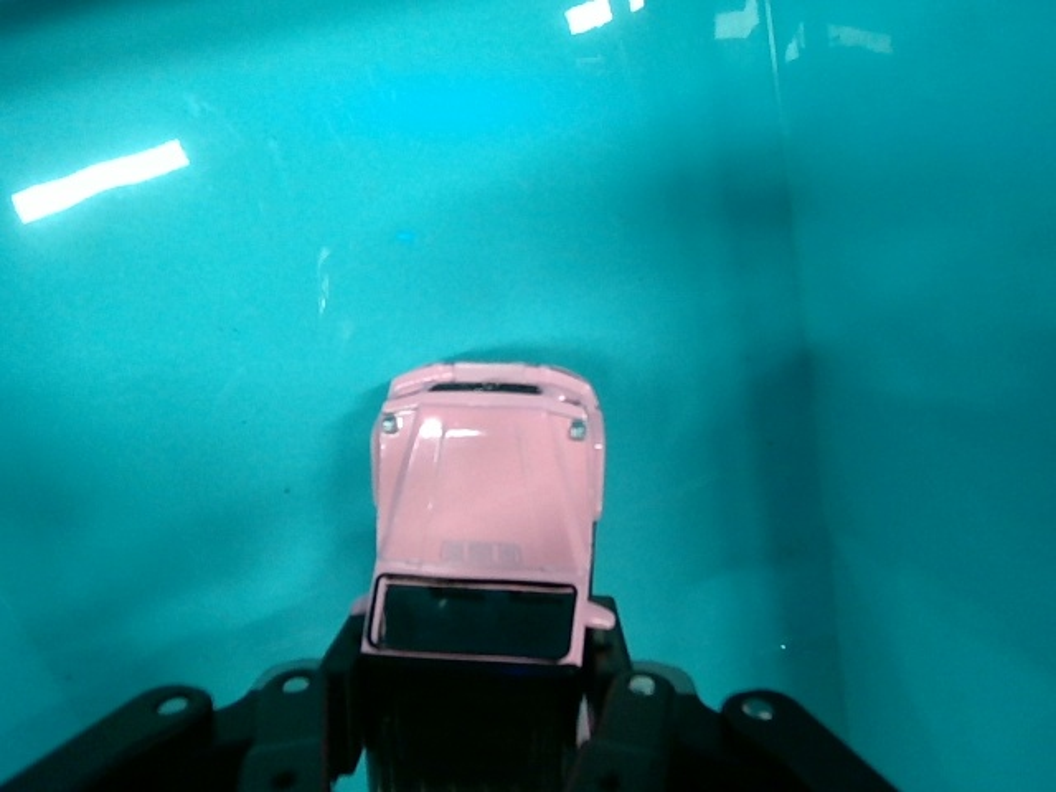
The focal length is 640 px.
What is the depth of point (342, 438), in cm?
16.1
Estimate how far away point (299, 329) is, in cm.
15.3
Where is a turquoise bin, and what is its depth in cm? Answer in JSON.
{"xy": [768, 215], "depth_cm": 16.2}
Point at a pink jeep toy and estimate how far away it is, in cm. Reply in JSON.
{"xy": [485, 449], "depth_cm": 13.4}
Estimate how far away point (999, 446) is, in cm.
12.2
